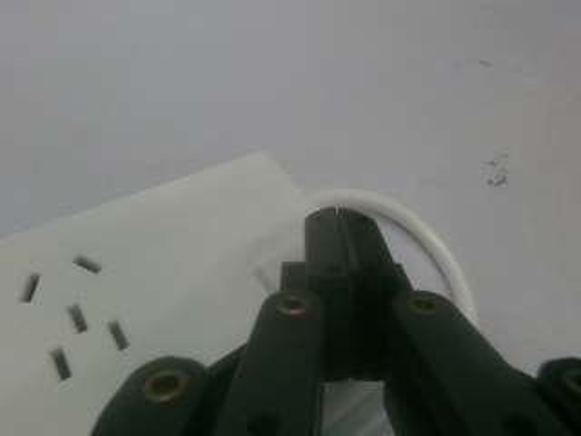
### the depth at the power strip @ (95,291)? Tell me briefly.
The power strip @ (95,291) sits about 101mm away.

